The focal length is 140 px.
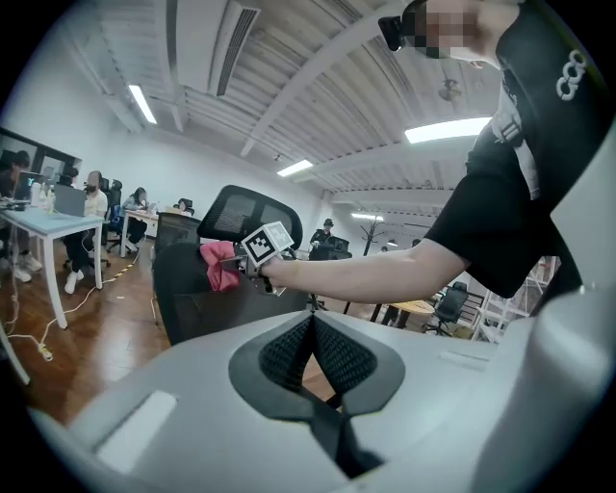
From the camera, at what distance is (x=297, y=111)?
5.821 feet

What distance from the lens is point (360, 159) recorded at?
2328 millimetres

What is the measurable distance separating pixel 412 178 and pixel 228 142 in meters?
4.270

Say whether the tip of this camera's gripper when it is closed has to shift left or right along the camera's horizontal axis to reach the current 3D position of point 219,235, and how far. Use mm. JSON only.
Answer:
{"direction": "left", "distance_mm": 258}

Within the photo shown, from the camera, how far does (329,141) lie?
2.341 m

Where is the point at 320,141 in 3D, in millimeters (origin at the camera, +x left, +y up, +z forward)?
(-155, 1911, 2419)

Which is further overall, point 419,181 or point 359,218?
point 359,218

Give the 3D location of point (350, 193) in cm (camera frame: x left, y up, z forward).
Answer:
(-117.5, 148.7, 418.3)

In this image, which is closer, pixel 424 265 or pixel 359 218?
pixel 424 265

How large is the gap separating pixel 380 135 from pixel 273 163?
2.884 meters

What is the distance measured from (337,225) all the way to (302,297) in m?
4.325

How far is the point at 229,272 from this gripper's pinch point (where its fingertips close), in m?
0.321

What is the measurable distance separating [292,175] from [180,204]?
9.722ft

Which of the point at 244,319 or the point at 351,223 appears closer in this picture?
the point at 244,319

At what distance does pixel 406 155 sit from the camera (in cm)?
167.6

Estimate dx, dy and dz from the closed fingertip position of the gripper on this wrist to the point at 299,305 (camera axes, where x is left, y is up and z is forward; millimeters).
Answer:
(53, -187, 414)

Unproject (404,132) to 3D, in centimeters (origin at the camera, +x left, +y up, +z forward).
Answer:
(-85.7, 101.6, 101.5)

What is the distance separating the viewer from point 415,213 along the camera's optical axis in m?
3.867

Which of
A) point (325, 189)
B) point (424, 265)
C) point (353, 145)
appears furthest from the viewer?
point (325, 189)

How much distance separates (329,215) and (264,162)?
258.8 cm

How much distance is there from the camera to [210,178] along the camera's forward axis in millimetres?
2863

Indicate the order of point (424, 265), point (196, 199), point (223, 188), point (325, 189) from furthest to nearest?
point (325, 189)
point (196, 199)
point (223, 188)
point (424, 265)

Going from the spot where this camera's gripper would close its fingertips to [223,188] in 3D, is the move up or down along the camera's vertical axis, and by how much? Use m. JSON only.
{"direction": "up", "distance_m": 0.190}

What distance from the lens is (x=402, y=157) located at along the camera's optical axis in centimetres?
172.8

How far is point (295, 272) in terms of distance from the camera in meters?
0.293

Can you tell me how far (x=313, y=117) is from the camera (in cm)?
186.2

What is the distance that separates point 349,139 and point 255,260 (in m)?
2.681
